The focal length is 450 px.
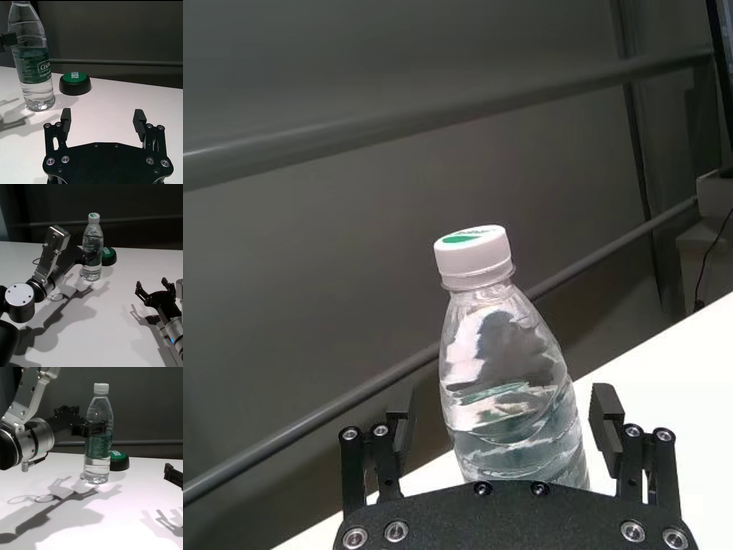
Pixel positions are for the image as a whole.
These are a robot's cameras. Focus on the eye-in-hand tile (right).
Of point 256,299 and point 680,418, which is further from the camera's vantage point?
point 256,299

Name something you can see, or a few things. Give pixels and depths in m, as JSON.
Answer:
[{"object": "bottle", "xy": [505, 379], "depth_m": 0.177}]

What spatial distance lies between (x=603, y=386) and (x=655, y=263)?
4.035 ft

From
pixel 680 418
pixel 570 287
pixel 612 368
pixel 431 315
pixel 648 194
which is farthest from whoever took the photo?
pixel 648 194

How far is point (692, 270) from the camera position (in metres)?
1.028

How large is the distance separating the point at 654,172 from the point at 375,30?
2.788 ft

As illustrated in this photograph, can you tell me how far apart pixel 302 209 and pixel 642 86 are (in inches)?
36.36

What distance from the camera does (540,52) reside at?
0.950 metres

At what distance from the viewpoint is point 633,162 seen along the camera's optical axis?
3.883ft

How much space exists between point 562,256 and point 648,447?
3.141 feet

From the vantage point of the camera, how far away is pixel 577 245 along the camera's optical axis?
3.593 ft

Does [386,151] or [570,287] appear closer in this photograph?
[386,151]

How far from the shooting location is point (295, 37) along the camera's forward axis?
68.5 cm

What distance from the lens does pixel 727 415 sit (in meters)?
0.351

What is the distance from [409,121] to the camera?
0.624m

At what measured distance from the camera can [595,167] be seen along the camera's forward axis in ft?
3.588

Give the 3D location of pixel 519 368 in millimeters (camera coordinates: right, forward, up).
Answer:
(25, 179, -37)

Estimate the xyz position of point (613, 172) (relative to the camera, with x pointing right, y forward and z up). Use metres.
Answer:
(0.401, 1.137, 0.264)
